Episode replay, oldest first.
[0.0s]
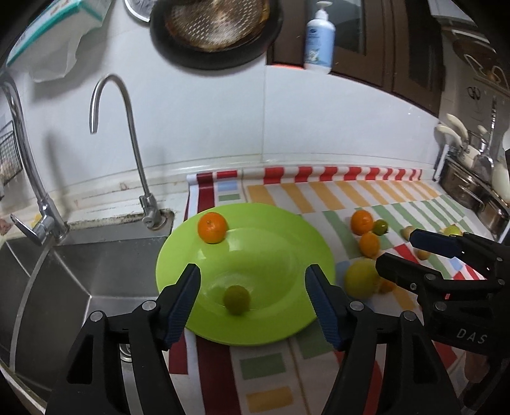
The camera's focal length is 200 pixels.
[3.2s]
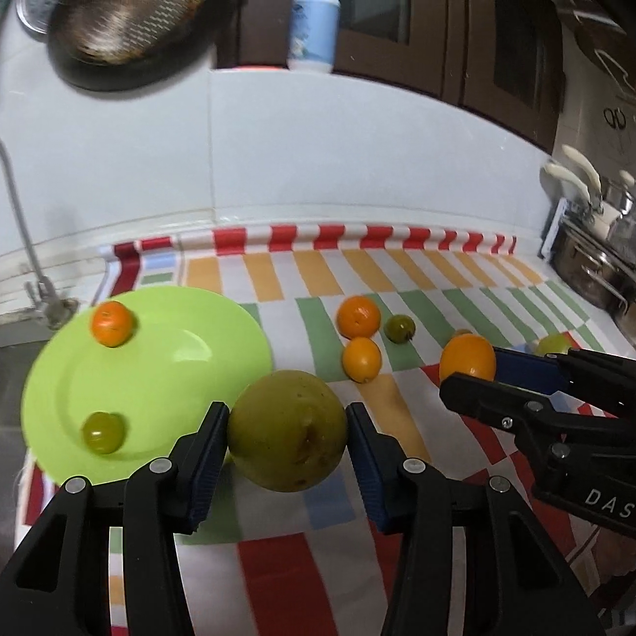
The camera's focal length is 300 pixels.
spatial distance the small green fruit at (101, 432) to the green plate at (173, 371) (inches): 3.3
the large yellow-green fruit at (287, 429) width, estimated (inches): 1.7
